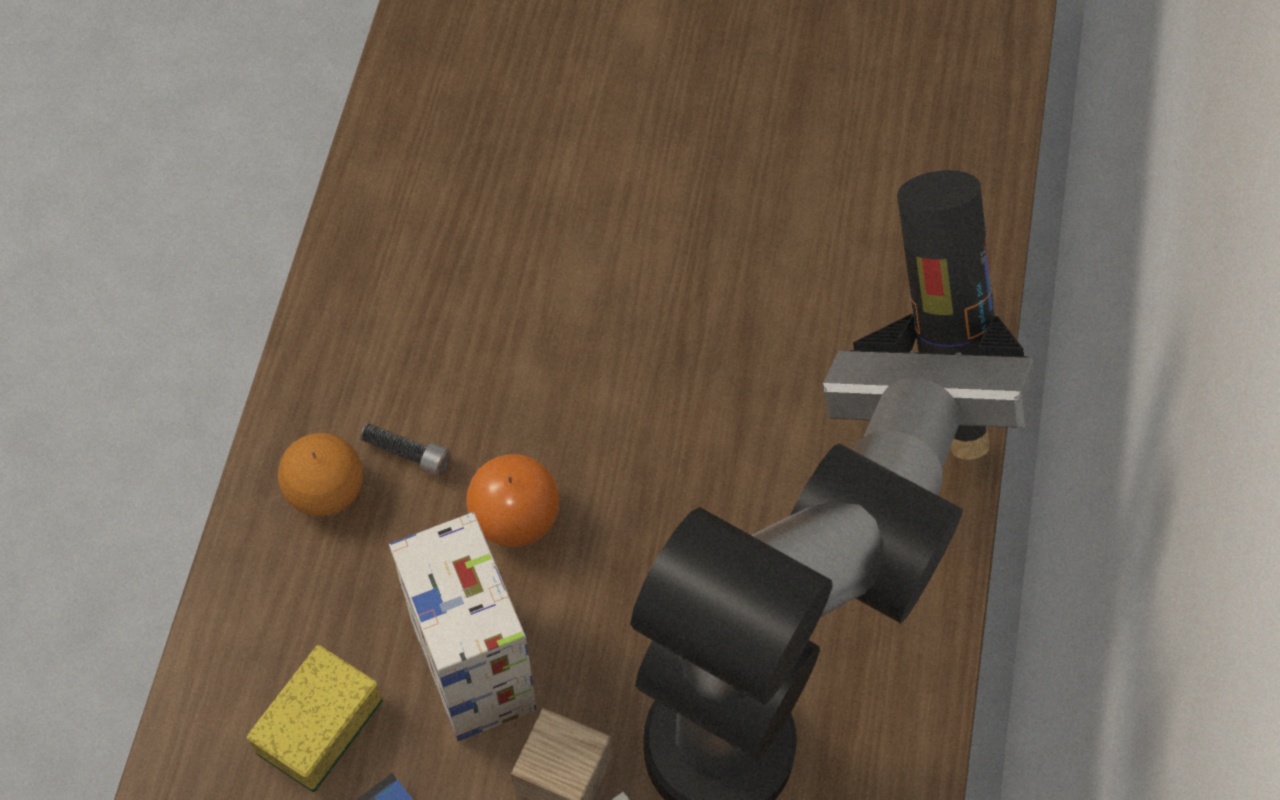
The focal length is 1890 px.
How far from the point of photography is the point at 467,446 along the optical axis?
1.520 meters

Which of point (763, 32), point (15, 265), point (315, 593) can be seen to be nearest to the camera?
point (315, 593)

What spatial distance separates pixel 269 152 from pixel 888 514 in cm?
148.5

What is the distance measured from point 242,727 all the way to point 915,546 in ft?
1.768

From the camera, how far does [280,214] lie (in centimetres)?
243.4

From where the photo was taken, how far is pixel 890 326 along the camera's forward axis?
1.422 meters

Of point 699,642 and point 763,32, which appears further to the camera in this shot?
point 763,32

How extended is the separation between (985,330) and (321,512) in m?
0.524

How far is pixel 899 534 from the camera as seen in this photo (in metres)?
1.195

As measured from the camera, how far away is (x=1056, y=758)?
68.10 inches

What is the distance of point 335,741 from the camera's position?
4.485ft

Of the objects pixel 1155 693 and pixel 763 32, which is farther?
pixel 763 32

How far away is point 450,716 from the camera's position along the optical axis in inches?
53.49

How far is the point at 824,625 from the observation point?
144.6 centimetres

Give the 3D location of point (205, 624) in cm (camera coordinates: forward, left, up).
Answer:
(144.8, 33.2, -17.2)

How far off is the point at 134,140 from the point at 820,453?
132.3cm

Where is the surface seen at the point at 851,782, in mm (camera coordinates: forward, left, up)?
(1388, -155, -281)
